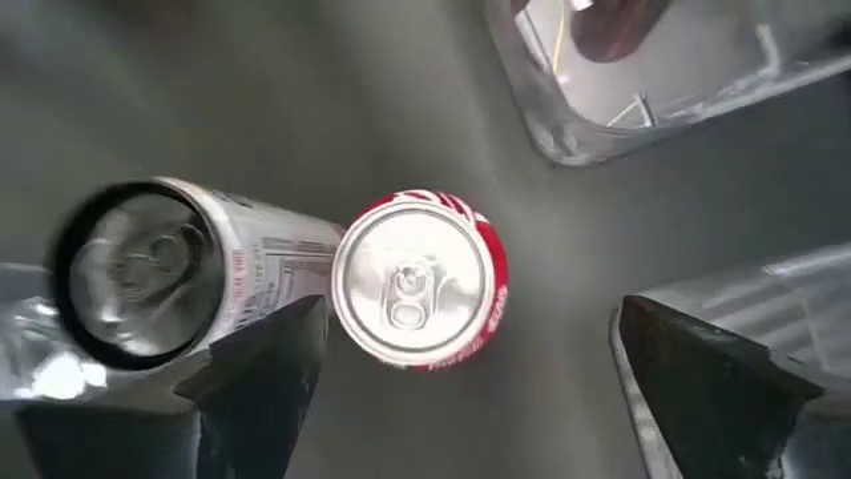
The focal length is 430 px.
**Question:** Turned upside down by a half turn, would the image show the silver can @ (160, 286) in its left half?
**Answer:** no

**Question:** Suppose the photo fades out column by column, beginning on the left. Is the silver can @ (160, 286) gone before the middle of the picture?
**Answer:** yes

